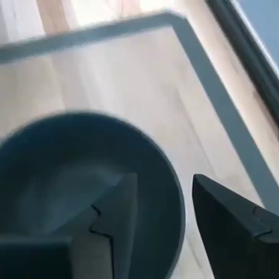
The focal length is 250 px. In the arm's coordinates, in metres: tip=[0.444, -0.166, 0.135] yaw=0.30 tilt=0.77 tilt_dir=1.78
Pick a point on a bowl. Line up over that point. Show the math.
Bowl: pixel (67, 178)
Going straight down, the gripper lands at: (139, 219)
Error right in the picture: about -0.066 m
Error up in the picture: about 0.031 m
Picture right, in the arm's axes = (cos(yaw), sin(yaw)) = (cos(0.30), sin(0.30)) = (0.955, 0.296)
Picture up, in the arm's axes = (-sin(yaw), cos(yaw)) = (-0.296, 0.955)
Move = error right * picture right + error up * picture up = -0.066 * (0.955, 0.296) + 0.031 * (-0.296, 0.955) = (-0.072, 0.010) m
Target = tip + move = (0.444, -0.166) + (-0.072, 0.010) = (0.372, -0.156) m
Distance to move = sqrt((-0.072)^2 + 0.010^2) = 0.073 m
Lined up to begin with (within 0.02 m)? 0.073 >= 0.02, so no
